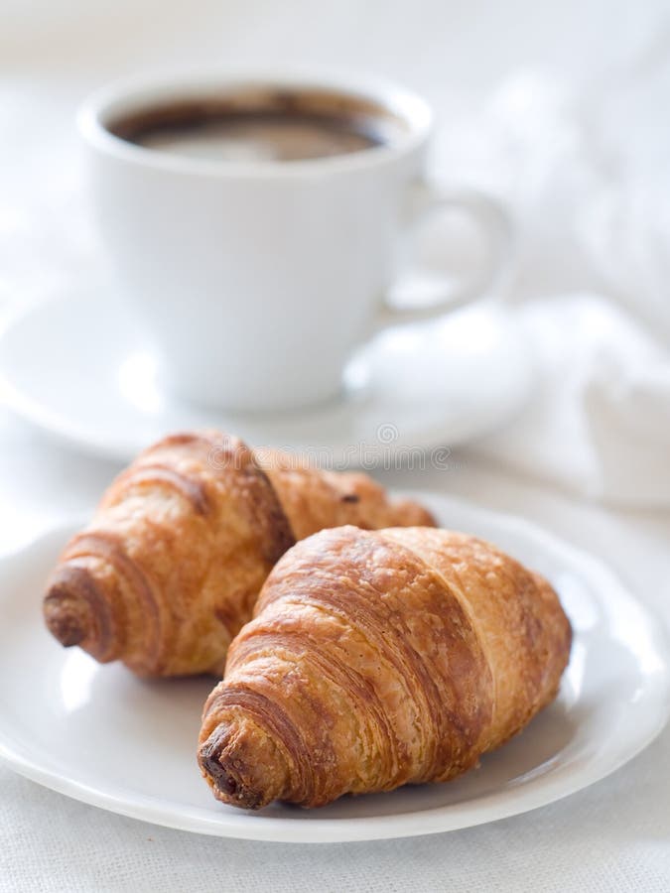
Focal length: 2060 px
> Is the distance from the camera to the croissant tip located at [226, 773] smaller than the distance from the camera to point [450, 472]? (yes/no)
Yes.
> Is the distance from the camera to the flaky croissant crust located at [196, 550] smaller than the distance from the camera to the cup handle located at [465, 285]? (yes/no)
Yes.
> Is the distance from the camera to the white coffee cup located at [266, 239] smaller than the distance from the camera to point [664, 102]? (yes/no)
Yes.
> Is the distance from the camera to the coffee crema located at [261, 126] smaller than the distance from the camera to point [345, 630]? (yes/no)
No.
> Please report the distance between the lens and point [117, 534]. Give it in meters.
0.396 meters.
